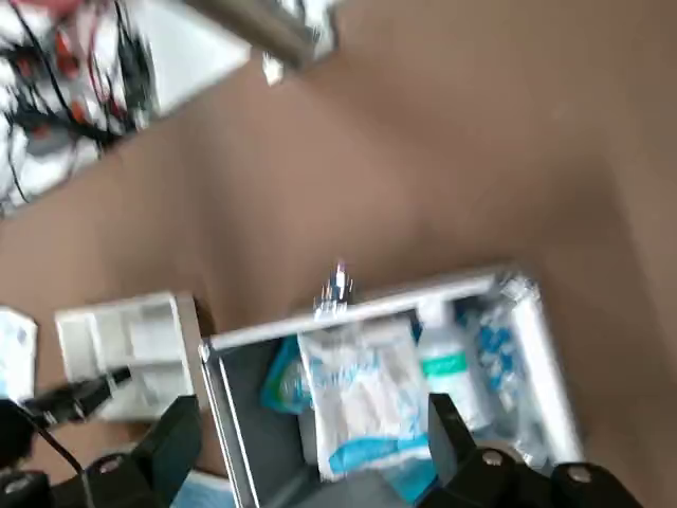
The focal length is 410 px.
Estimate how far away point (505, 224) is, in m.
0.33
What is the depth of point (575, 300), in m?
0.31
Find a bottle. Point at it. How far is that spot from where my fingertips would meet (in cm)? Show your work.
Where the fingertips would meet: at (317, 399), depth ≈ 15.6 cm
Bottle: at (447, 359), depth ≈ 29.7 cm
Forward = object depth − fingertip depth = 29.7 − 15.6 = 14.1 cm
Right of the fingertips ≈ 8.7 cm
Down from the fingertips ≈ 2.1 cm
Total distance = √(forward² + right² + down²) = √(14.1² + 8.7² + 2.1²) = 16.7 cm
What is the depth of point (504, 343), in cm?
29.9
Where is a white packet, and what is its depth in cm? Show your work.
Position in the image: (363, 370)
Opposite edges: (314, 407), (427, 389)
Size in the image = √((427 − 314)² + (407 − 389)²) = 114 px
Actual size ≈ 8.4 cm
Distance from the camera = focal length × actual size / size in the image = 410 × 8.4 / 114 = 30.2 cm
